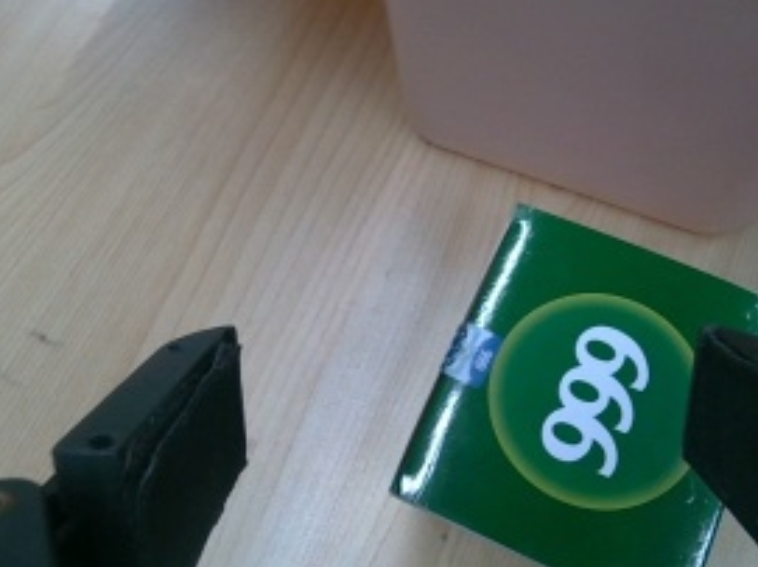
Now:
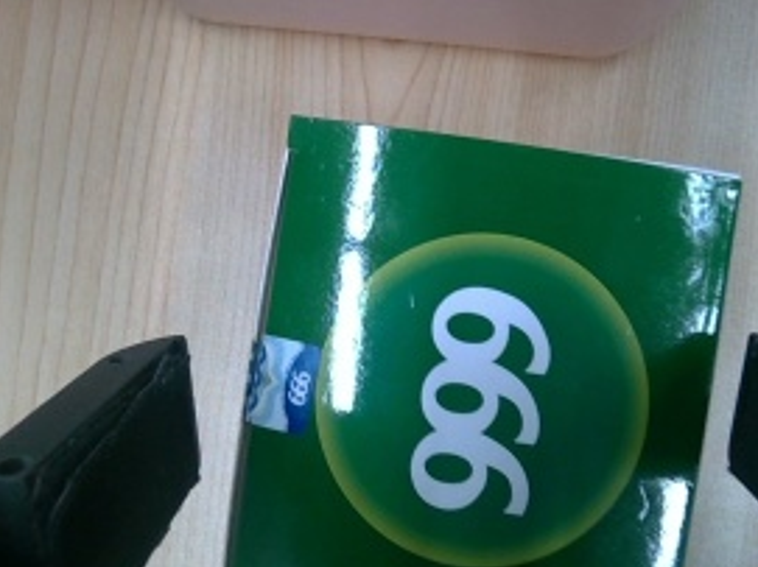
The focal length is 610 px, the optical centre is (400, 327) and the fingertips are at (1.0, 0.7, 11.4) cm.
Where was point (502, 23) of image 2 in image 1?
[636, 185]
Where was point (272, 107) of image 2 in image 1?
[460, 209]
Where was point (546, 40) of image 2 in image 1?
[665, 211]
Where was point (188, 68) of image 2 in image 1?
[409, 169]
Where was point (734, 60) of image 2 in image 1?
out of view
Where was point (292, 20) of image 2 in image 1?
[491, 155]
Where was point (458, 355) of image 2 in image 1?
[589, 364]
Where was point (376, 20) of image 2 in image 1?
[549, 167]
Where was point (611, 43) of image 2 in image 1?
[710, 224]
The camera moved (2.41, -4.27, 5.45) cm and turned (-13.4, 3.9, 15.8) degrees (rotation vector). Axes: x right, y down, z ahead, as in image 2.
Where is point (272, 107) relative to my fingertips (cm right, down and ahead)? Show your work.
Same point in image 1: (460, 209)
Lens distortion: small
Without the rotation = (460, 209) rotated by (13.4, -3.9, -15.8) degrees = (364, 46)
Disparity in x = 364 - 272 = 92 px
Pixels from centre = 364 - 400 = -36 px
Depth = (focal length * move right - pixels from centre * move ahead) / disparity = (610 * 2.41 - (-36) * 5.45) / 92 = (1470.1 - (-196.2)) / 92 = 1666.3 / 92 = 18.1 cm
Right of the camera = (x - centre x) * depth / focal length = (272 - 400) * 18.1 / 610 = -3.8 cm
Down from the camera = (y - centre y) * depth / focal length = (107 - 327) * 18.1 / 610 = -6.5 cm
Offset = (right, down, depth) - fingertips = (-3.8, -6.5, 18.1) - (1.0, 0.7, 11.4) = (-4.8, -7.2, 6.7) cm
Between the fingers? no
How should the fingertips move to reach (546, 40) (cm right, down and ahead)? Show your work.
Same point in image 1: (665, 211)
Lens distortion: small
Without the rotation = (665, 211) rotated by (13.4, -3.9, -15.8) degrees = (574, -9)
Disparity in y = -9 - 40 = -49 px
Pixels from centre = -9 - 327 = -336 px
Depth = (focal length * move down - pixels from centre * move ahead) / disparity = (610 * (-4.27) - (-336) * 5.45) / (-49) = (-2604.7 - (-1831.2)) / (-49) = -773.5 / (-49) = 15.8 cm
Right of the camera = (x - centre x) * depth / focal length = (546 - 400) * 15.8 / 610 = 3.8 cm
Down from the camera = (y - centre y) * depth / focal length = (40 - 327) * 15.8 / 610 = -7.4 cm
Offset = (right, down, depth) - fingertips = (3.8, -7.4, 15.8) - (1.0, 0.7, 11.4) = (2.8, -8.1, 4.4) cm
Between the fingers? no
